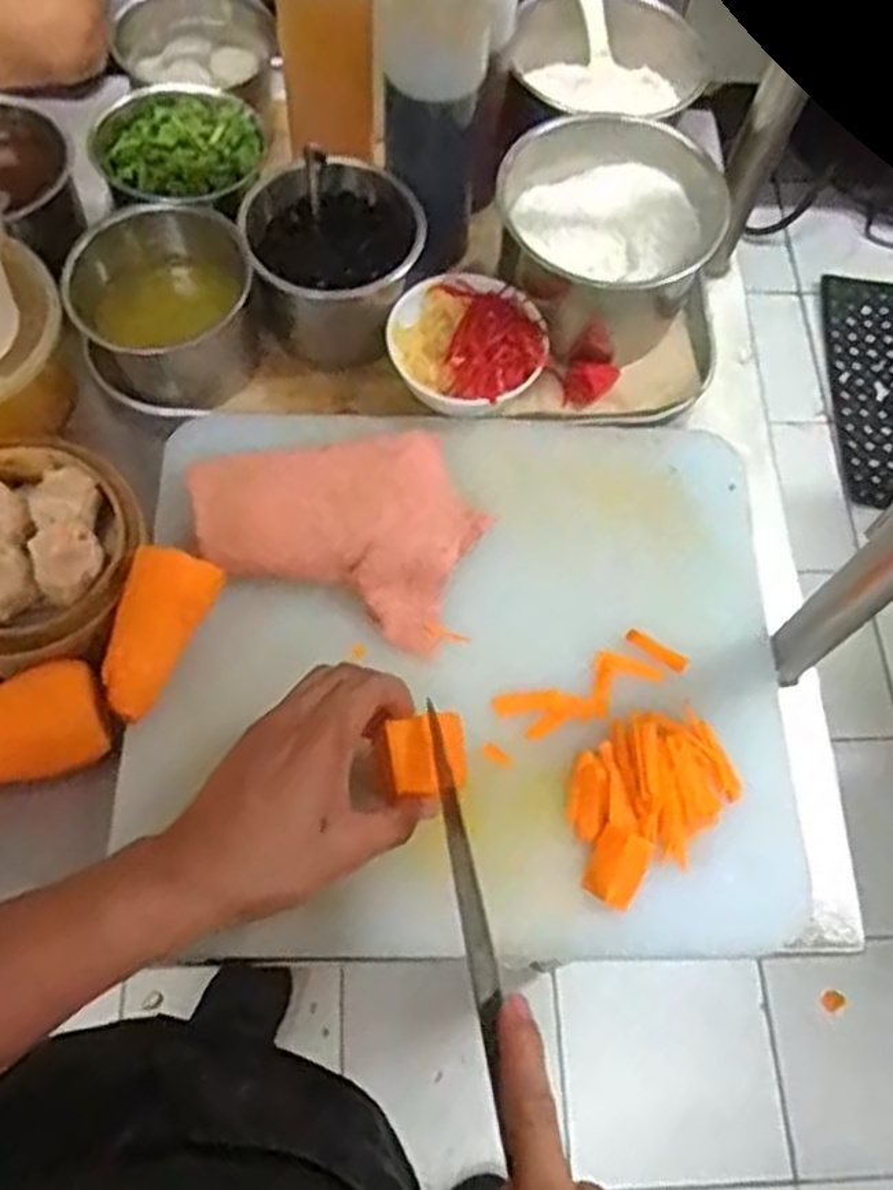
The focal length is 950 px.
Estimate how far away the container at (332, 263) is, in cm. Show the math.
Endpoints: (332, 156), (332, 370)
True size ≈ 15.0 cm
Size in pixels = 370 − 156 = 214 px
Depth = focal length × true size ÷ size in pixels = 950 × 15.0 ÷ 214 = 66.6 cm
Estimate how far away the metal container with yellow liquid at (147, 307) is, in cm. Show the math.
Endpoints: (159, 203), (159, 407)
True size ≈ 14.2 cm
Size in pixels = 407 − 203 = 204 px
Depth = focal length × true size ÷ size in pixels = 950 × 14.2 ÷ 204 = 66.1 cm
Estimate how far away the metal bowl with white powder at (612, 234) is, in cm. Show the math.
Endpoints: (619, 115), (619, 368)
True size ≈ 18.4 cm
Size in pixels = 368 − 115 = 253 px
Depth = focal length × true size ÷ size in pixels = 950 × 18.4 ÷ 253 = 69.1 cm
